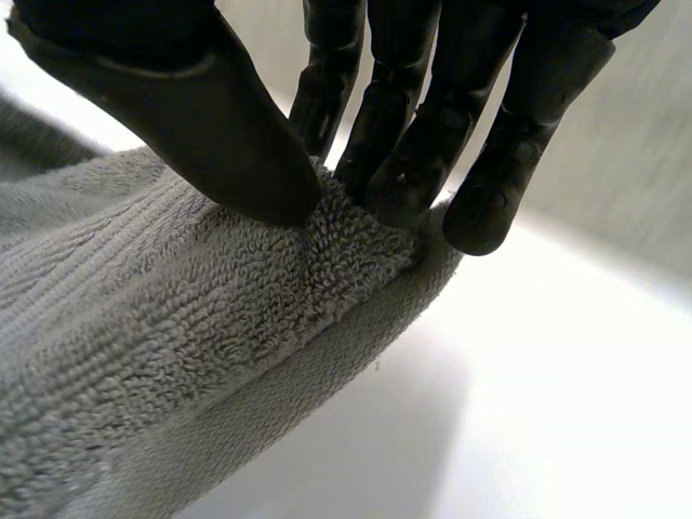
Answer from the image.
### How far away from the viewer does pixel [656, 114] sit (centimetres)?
43.7

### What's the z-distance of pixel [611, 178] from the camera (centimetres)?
47.7

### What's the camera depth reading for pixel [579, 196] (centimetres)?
49.8

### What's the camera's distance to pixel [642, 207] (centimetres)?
47.2

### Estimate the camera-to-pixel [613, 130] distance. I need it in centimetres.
46.0

